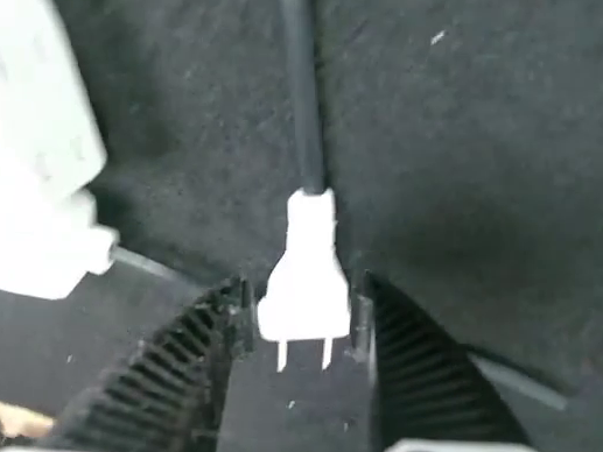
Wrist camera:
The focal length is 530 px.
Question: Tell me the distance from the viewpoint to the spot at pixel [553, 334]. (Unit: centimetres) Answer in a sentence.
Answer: From where the picture was taken, the spot at pixel [553, 334] is about 14.2 cm away.

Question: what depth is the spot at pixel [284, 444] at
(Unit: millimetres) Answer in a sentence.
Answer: The spot at pixel [284, 444] lies at roughly 197 mm from the camera.

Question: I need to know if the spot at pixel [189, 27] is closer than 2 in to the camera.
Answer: No.

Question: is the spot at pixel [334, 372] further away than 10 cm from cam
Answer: Yes.

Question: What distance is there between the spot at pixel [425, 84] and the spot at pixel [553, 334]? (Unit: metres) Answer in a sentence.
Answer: The Euclidean distance from the spot at pixel [425, 84] to the spot at pixel [553, 334] measures 0.079 m.

